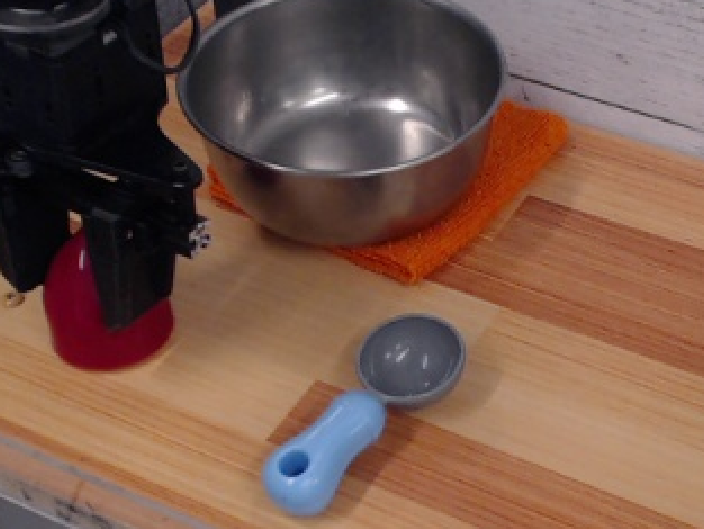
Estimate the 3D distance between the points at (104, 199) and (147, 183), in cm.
2.6
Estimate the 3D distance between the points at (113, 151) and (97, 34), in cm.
3.5
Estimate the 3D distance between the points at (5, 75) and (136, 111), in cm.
4.2
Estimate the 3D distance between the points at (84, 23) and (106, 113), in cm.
3.7
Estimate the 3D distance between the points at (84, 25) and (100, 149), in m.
0.042
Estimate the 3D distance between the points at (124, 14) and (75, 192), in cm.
5.9
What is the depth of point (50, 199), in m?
0.442
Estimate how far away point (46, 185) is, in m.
0.439
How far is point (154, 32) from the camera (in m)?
0.430
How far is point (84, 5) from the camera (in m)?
0.395
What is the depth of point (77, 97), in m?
0.409
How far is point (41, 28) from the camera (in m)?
0.385
